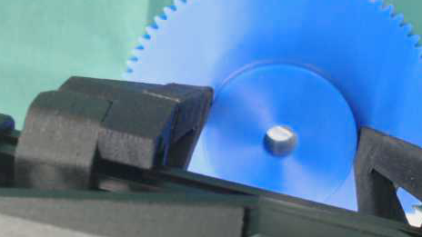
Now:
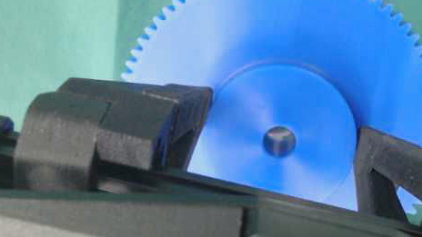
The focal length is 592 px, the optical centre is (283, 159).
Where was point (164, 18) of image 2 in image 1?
moved
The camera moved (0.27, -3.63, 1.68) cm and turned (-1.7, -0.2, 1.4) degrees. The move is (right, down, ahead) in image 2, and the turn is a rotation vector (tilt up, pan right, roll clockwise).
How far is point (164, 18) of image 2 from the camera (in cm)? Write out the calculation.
Same point in image 1: it moved, so can't triangulate
Depth ≈ 17.6 cm
